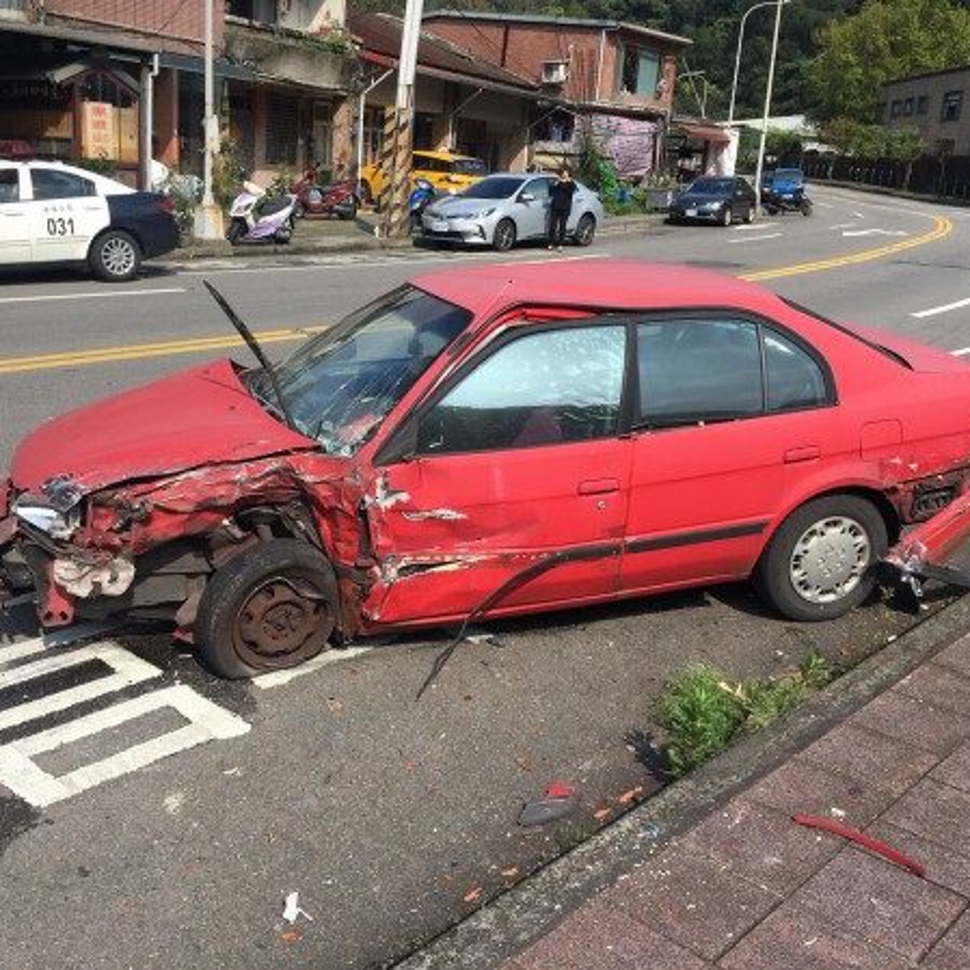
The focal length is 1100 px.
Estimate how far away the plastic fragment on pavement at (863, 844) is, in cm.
326.4
